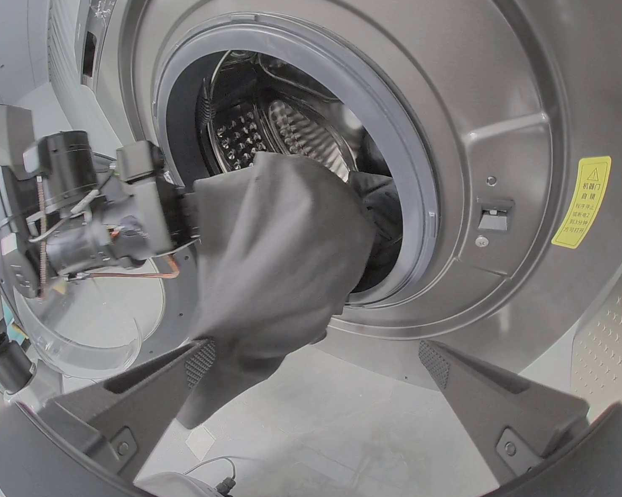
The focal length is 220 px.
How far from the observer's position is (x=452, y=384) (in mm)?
71

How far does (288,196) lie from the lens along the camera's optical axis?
0.460 ft

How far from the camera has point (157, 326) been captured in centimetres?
37.7

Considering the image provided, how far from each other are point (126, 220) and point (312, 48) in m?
0.169

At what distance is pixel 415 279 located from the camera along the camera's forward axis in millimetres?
172

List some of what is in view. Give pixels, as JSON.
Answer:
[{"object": "dark cable", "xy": [232, 489]}]

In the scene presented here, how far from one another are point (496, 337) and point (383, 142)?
209 mm

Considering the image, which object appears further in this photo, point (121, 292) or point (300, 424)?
point (300, 424)

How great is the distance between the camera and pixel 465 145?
86mm

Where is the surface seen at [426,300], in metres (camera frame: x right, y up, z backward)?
(0.106, -0.049, -0.188)

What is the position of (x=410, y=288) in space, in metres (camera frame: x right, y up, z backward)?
(0.090, -0.037, -0.186)

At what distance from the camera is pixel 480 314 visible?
15.5cm

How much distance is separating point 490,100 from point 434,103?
0.083ft

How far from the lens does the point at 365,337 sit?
1.061 ft

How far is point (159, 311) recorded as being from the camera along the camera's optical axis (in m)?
0.365

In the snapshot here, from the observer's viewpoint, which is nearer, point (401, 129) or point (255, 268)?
point (401, 129)

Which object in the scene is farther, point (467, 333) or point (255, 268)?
point (467, 333)

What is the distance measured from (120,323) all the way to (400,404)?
60.9 centimetres
